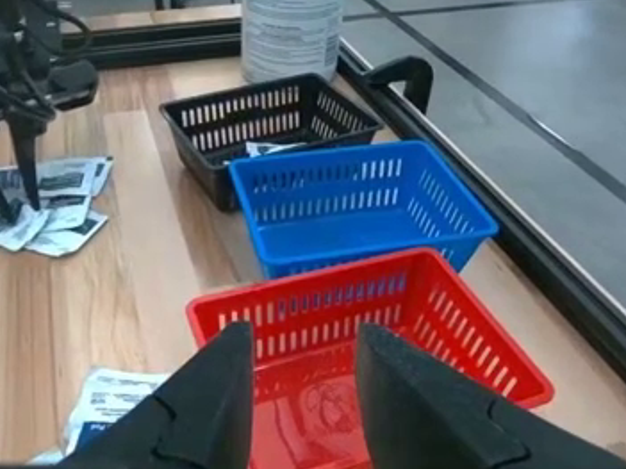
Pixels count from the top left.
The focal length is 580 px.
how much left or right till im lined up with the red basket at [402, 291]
Right by 0.081 metres.
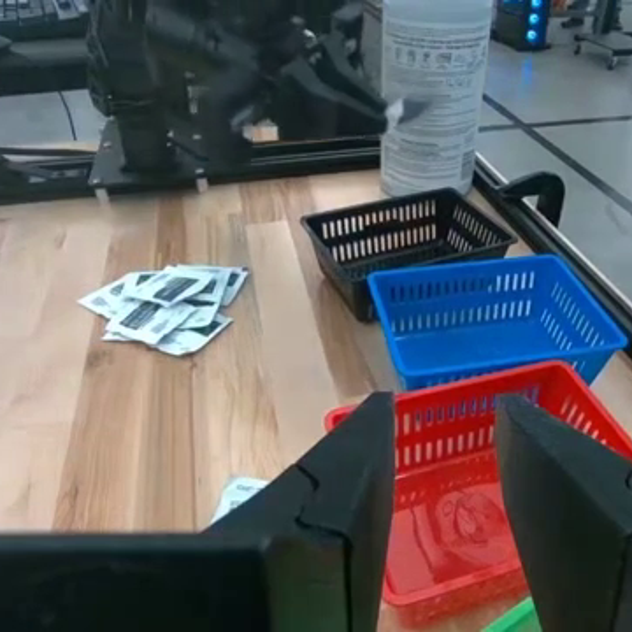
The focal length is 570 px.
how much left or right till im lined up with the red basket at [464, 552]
Right by 0.028 metres.
